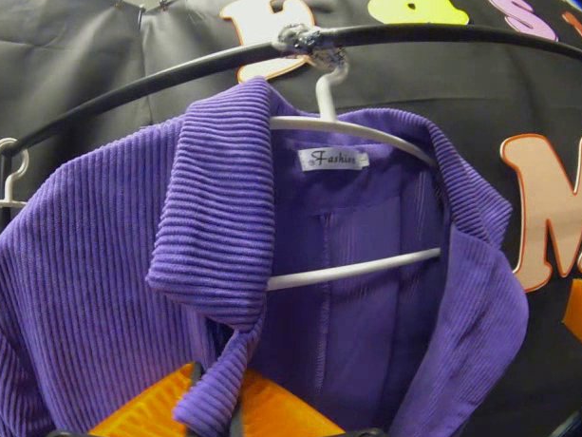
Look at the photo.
Camera distance of the spot at (104, 110)? Reply in plain English.
Answer:
Relative to the camera, the spot at (104, 110) sits at a depth of 21.2 centimetres.
From the camera's point of view, is the spot at (319, 172) or the spot at (97, 324) farther away? Reply in plain English.
Answer:
Of the spot at (97, 324) and the spot at (319, 172), the more remote from the camera is the spot at (319, 172).
i need the depth for the spot at (418, 148)
Reply in plain English.
Answer:
The camera is separated from the spot at (418, 148) by 20.0 centimetres.
Along the viewing direction, how far away is the spot at (246, 403)? Reply in plain English.
Answer:
The distance between the lens and the spot at (246, 403) is 9.1 centimetres.
At what distance from the camera does the spot at (416, 35) appear? Reply in plain English.
Answer:
The camera depth at the spot at (416, 35) is 16.9 centimetres.
How far off is the spot at (104, 110) from the spot at (164, 170)? Reply in plain English.
Answer:
Measured in 3D, the distance from the spot at (164, 170) to the spot at (104, 110) is 16.6 centimetres.
Check whether the distance from the camera to the spot at (164, 170) exceeds 24 centimetres.
Answer:
nope
dist the spot at (97, 324) to the spot at (319, 172)? Reply in plain English.
Answer:
The vector from the spot at (97, 324) to the spot at (319, 172) has a length of 15.6 centimetres.
